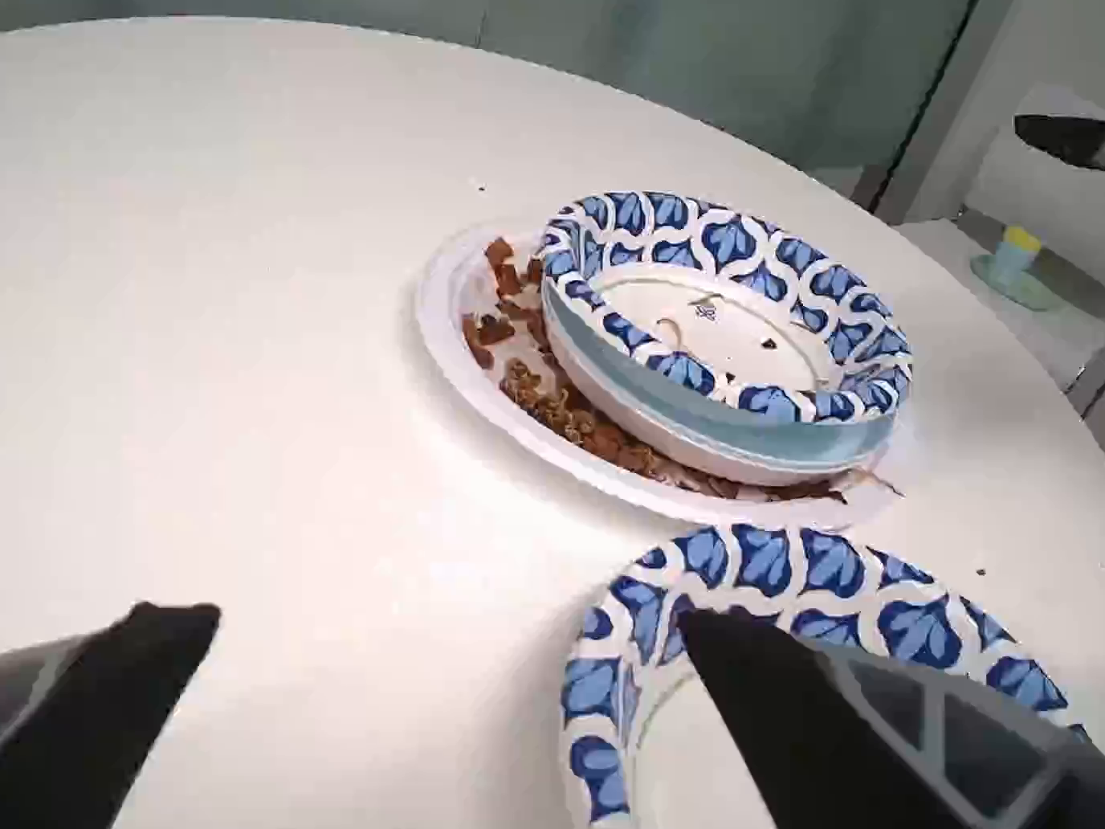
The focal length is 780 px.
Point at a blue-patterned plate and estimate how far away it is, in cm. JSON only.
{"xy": [795, 286], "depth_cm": 41.7}
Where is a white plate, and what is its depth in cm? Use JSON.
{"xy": [459, 280], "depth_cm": 40.8}
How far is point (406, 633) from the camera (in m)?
0.259
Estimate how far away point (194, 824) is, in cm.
19.8
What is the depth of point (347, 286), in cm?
41.1
